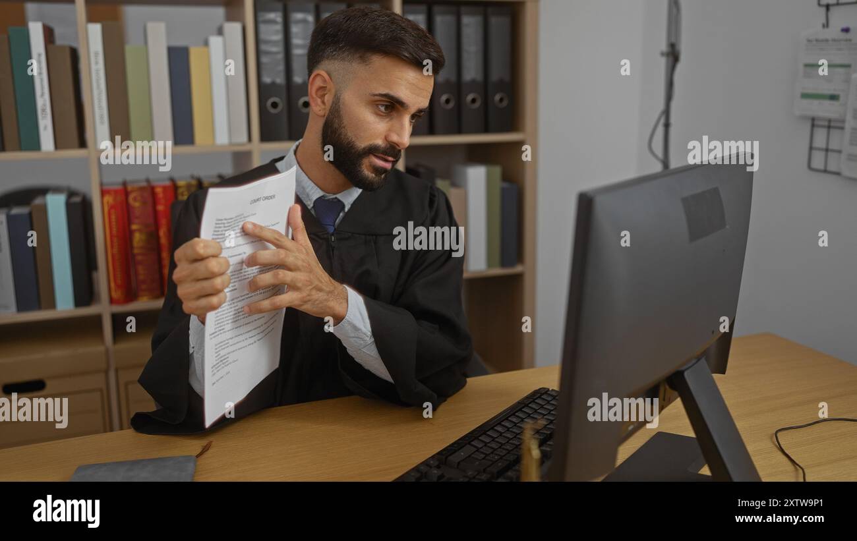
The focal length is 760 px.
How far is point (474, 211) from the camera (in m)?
2.686
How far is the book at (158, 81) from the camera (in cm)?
227.5
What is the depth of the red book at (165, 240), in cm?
235.5
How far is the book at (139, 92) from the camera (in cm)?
225.8
